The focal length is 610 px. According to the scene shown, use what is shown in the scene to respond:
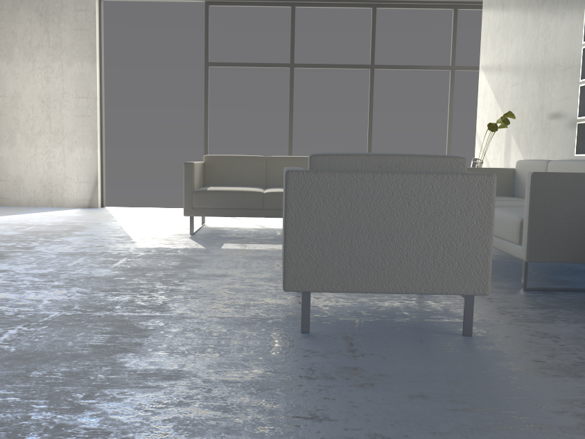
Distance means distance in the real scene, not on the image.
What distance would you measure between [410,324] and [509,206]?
1.62m

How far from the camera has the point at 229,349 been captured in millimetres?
2038

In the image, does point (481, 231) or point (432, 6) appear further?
point (432, 6)

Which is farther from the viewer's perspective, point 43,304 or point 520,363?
point 43,304

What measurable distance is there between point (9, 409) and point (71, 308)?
40.6 inches

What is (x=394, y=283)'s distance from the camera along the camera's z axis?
2.22m

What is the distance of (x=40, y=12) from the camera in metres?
7.10

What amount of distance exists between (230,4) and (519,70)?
3.55 metres

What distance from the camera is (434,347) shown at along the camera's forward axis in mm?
2117

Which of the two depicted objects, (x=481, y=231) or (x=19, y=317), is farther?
(x=19, y=317)

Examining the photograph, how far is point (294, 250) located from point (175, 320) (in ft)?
1.87

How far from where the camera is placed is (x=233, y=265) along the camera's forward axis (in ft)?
11.8

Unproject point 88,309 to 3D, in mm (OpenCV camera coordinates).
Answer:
(-842, 372, 2506)

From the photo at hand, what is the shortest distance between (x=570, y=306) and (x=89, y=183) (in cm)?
589

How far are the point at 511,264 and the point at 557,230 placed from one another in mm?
909

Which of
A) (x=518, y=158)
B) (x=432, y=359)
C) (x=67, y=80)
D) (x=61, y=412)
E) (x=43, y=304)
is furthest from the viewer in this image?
(x=67, y=80)

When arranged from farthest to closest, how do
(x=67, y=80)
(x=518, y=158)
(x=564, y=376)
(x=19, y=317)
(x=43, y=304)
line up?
(x=67, y=80) > (x=518, y=158) > (x=43, y=304) > (x=19, y=317) > (x=564, y=376)

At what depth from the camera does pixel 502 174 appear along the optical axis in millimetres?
4787

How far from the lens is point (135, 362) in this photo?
6.17 feet

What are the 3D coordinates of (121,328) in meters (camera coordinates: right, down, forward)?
(-0.63, 0.40, 2.25)

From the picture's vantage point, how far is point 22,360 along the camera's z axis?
1863mm

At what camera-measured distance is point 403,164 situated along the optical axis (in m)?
2.25

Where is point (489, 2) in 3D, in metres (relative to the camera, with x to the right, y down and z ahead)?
(1.94, -2.15, 6.17)
